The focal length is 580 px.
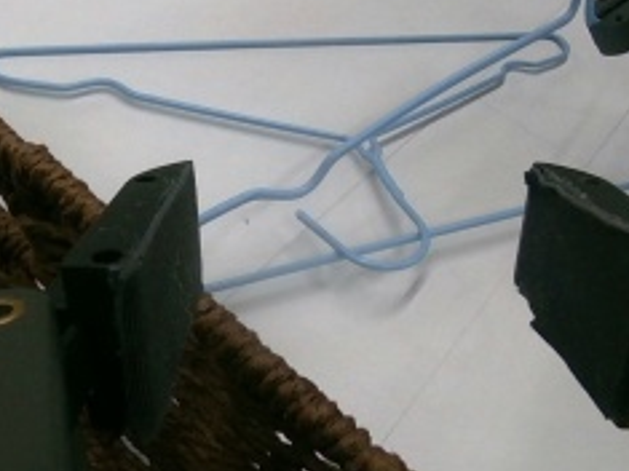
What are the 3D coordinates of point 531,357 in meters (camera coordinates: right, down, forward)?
(0.102, 0.057, 0.268)

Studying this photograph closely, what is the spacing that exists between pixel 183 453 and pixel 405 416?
0.102 m

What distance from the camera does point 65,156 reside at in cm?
29.8

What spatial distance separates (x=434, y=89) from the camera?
1.262 ft

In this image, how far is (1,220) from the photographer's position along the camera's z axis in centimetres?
19.7

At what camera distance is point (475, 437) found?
0.786 feet

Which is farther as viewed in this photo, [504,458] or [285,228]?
[285,228]

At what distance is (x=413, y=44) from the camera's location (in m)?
0.412

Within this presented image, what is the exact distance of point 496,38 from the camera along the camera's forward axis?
435 millimetres

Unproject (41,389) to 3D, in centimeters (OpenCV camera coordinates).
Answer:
(-3.0, 1.7, 6.3)

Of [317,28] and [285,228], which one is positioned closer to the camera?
[285,228]

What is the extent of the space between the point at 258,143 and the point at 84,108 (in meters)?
0.096

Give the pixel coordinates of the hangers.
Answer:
(360, 148)

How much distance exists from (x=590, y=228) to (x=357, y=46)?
1.100 ft

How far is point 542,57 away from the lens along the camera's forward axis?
0.430 meters

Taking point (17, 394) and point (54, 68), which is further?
point (54, 68)

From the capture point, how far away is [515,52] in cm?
43.1

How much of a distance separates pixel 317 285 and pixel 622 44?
0.591ft
